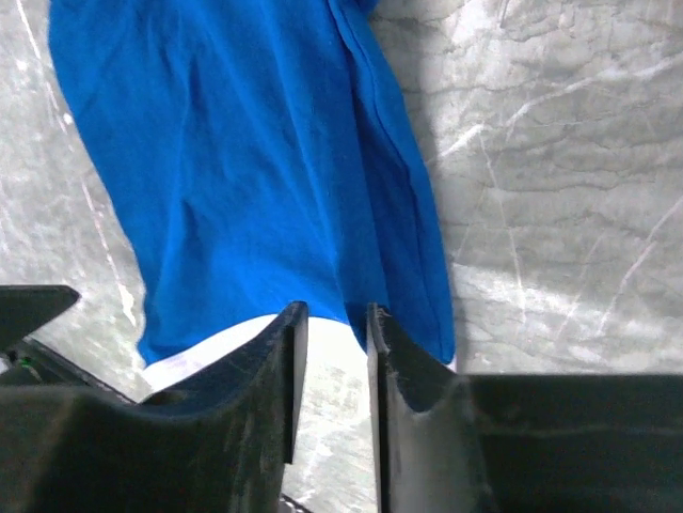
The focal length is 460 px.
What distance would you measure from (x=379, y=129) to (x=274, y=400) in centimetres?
8.7

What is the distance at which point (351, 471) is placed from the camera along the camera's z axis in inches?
10.40

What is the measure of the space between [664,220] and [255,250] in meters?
0.147

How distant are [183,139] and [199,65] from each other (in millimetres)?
31

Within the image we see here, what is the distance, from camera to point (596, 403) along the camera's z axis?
1.32 inches

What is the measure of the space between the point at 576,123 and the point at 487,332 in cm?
8.0

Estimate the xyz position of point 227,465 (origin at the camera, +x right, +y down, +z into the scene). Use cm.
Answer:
(-1.5, 2.8, 6.3)

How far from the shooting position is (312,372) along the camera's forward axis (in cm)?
24.3

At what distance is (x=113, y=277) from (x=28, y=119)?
0.115 m

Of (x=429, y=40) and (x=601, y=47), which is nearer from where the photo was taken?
(x=601, y=47)

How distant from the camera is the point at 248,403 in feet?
0.247

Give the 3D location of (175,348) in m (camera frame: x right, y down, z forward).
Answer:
(-0.089, 0.050, 0.252)

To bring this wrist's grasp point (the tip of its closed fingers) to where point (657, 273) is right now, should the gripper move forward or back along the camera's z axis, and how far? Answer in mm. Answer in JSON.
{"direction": "back", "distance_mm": 23}

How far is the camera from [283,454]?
11.2 cm

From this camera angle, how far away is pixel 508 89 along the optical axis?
0.128 meters

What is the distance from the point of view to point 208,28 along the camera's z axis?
0.526 feet

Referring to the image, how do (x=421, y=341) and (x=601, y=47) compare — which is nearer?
(x=601, y=47)

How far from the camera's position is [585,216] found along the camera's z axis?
0.131m

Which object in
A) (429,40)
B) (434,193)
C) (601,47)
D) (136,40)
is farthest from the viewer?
(136,40)

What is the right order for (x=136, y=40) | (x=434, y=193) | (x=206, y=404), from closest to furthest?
(x=206, y=404)
(x=434, y=193)
(x=136, y=40)

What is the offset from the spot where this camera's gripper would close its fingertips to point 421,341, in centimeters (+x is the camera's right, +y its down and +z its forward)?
(3.0, 1.3, 2.2)

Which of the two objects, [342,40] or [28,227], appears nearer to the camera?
[342,40]

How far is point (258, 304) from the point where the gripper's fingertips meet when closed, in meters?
0.081

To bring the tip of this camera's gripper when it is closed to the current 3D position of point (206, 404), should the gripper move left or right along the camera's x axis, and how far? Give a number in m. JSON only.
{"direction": "left", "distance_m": 0.020}

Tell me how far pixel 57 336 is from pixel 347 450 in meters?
0.363

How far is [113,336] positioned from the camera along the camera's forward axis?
0.383 metres

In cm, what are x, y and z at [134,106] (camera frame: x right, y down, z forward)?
(-8.7, -6.4, 19.8)
